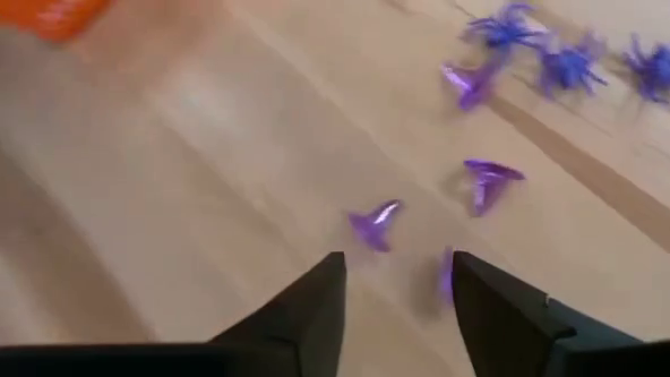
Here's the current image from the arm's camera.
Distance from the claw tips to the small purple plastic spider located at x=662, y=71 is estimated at 134mm.
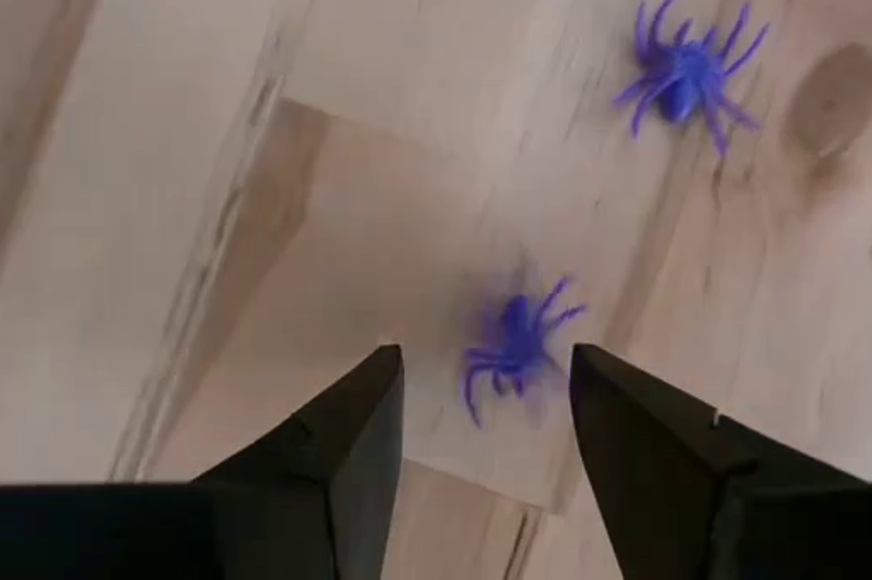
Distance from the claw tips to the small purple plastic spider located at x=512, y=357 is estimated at 8mm.
